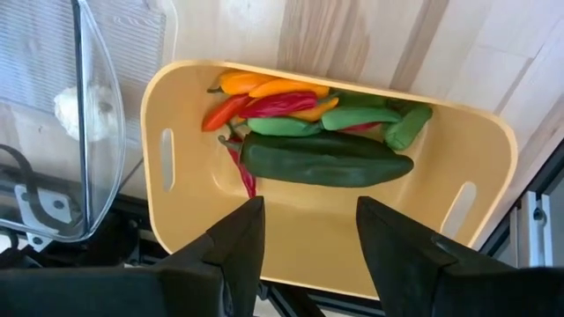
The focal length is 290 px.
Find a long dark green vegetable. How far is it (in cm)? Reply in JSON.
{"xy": [326, 163], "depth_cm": 21.0}
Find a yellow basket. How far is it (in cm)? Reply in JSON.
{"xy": [458, 158], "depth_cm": 18.8}
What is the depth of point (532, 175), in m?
0.235
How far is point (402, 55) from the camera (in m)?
0.203
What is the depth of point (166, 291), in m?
0.038
